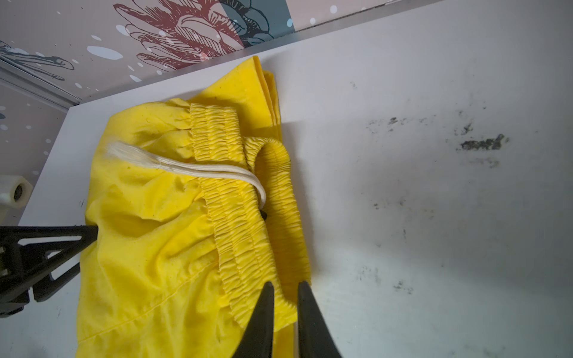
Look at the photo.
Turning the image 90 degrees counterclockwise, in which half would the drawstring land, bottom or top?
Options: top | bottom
bottom

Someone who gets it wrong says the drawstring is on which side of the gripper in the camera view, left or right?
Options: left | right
right

